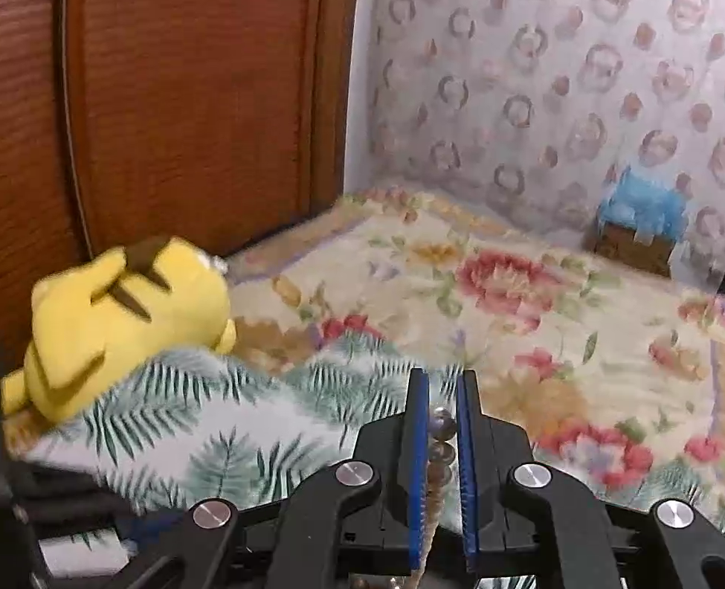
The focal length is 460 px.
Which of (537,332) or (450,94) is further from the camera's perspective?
(450,94)

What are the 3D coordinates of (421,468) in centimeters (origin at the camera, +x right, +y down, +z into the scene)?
(1.0, 3.4, 8.4)

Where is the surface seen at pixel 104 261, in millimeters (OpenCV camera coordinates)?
(-419, -47, 653)

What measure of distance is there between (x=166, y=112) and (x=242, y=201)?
0.352m

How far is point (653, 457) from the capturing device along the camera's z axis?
63.5cm

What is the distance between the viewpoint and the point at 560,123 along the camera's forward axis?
67.63 inches

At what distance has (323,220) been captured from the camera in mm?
1307

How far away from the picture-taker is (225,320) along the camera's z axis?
0.792m

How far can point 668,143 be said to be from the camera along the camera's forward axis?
1.501m

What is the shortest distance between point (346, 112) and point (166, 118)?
4.661 feet

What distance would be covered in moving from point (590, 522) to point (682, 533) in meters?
0.016

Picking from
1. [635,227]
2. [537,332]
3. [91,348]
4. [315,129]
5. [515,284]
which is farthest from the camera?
[635,227]

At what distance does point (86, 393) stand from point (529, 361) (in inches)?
31.27

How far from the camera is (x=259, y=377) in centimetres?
45.7

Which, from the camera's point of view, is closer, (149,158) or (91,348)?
(91,348)

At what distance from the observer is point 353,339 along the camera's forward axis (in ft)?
2.976

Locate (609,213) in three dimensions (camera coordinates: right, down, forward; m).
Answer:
(1.004, -0.330, 1.664)

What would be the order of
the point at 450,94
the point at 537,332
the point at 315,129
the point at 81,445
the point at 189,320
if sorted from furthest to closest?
1. the point at 450,94
2. the point at 315,129
3. the point at 537,332
4. the point at 189,320
5. the point at 81,445

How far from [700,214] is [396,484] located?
80.26 inches

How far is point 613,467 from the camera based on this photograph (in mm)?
630

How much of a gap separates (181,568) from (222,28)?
3.561ft

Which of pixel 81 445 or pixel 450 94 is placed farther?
pixel 450 94

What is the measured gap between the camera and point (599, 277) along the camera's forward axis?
3.694 ft
